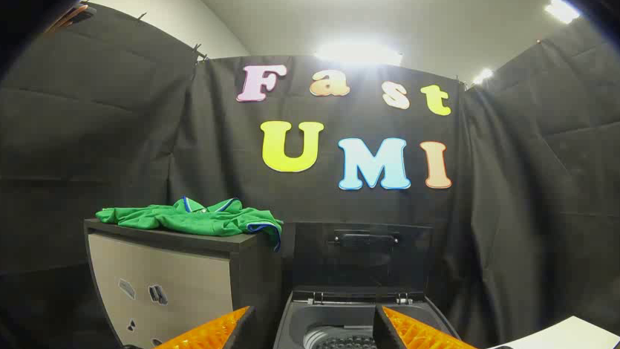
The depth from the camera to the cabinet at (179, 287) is 0.307 meters.
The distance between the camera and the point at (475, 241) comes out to 0.925 meters.
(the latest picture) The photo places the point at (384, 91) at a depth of 1.331 meters.
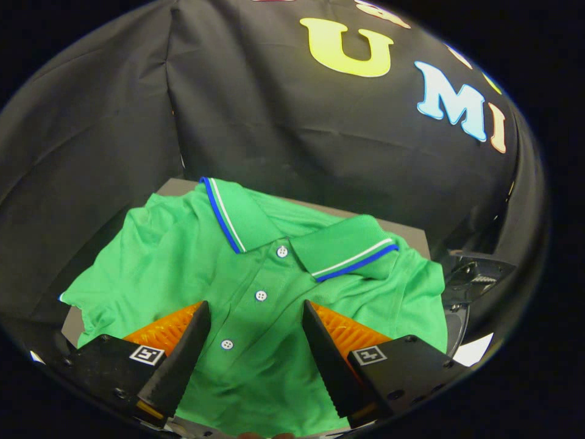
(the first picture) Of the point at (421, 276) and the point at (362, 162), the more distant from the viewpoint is the point at (362, 162).
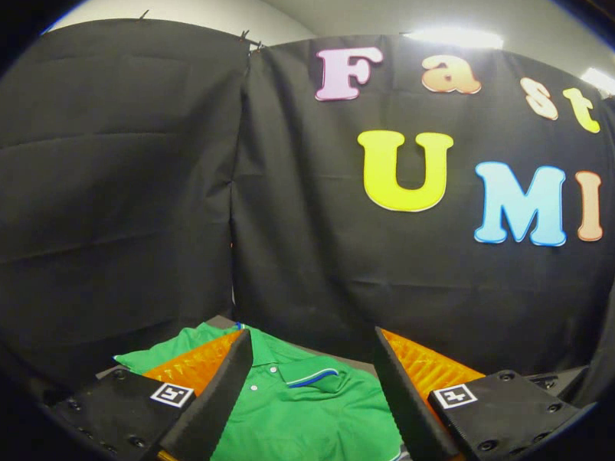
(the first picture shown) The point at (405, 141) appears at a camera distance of 1.240 meters.
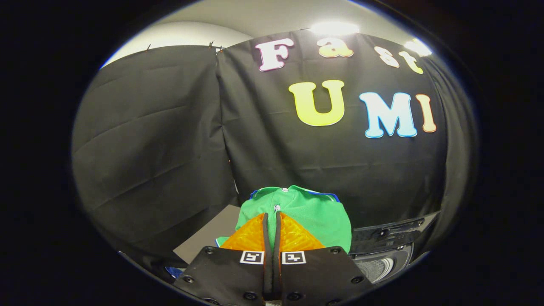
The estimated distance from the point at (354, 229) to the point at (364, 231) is 0.119 meters.
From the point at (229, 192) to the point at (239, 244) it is 0.875 meters.
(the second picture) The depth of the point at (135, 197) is 0.512 meters.
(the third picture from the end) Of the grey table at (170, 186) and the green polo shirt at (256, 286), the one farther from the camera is the grey table.
